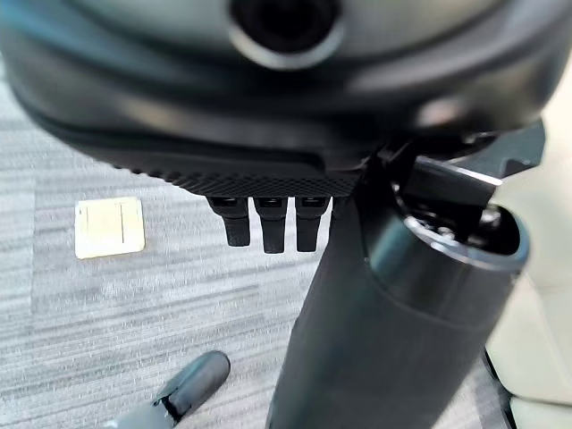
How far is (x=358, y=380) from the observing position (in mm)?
69

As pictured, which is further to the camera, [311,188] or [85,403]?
[85,403]

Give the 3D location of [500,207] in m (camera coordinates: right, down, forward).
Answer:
(0.046, -0.004, 0.063)

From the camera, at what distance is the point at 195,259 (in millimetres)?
620

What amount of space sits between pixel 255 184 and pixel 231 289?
575 mm

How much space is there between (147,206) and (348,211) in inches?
26.09

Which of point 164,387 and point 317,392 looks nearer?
point 317,392

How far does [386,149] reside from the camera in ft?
0.204

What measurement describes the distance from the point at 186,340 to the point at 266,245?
0.501 m

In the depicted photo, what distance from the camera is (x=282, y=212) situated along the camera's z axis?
146 mm

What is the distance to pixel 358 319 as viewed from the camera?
64 mm

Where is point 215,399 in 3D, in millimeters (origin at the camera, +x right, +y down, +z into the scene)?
(-172, 359, 562)

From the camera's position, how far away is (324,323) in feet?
0.238

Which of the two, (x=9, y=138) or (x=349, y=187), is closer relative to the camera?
(x=349, y=187)

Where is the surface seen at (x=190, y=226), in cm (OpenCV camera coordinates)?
(-25.4, 0.3, 63.5)

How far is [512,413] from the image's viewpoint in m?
0.652

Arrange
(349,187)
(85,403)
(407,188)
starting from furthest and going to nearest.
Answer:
(85,403)
(349,187)
(407,188)

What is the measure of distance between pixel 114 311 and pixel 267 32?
26.36 inches

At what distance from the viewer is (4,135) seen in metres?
0.597

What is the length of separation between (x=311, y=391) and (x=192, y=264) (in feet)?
1.942

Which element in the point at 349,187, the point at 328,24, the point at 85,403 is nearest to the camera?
the point at 328,24

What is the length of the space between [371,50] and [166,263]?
65.0cm

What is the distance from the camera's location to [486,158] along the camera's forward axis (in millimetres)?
60
